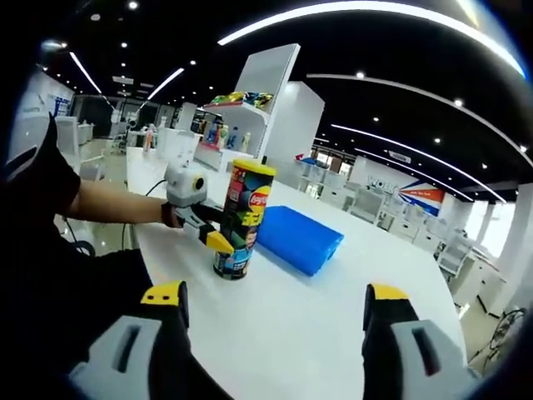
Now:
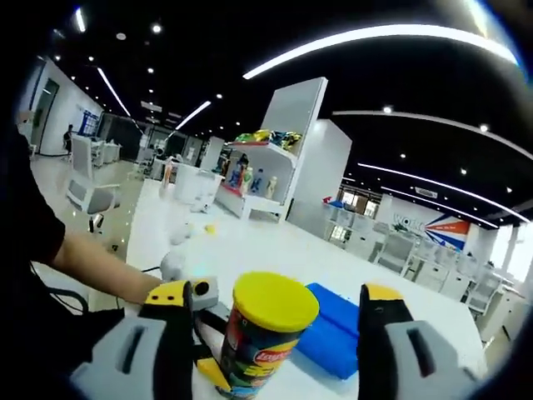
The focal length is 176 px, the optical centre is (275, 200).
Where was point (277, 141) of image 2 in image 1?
[251, 101]
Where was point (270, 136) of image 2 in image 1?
[244, 96]
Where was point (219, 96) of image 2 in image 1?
[193, 62]
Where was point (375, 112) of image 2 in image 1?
[348, 77]
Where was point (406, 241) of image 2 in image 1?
[376, 197]
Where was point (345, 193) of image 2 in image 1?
[319, 154]
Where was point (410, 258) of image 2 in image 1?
[380, 214]
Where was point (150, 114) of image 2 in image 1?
[121, 88]
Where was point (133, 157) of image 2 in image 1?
[106, 134]
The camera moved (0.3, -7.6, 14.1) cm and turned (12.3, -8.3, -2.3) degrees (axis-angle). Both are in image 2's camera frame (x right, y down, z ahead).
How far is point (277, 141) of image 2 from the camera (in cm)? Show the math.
In image 1: (251, 101)
Lens distortion: too large to triangulate
Estimated depth ≈ 122.9 cm
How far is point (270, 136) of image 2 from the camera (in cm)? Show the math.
In image 1: (244, 96)
Lens distortion: too large to triangulate
Estimated depth ≈ 119.4 cm
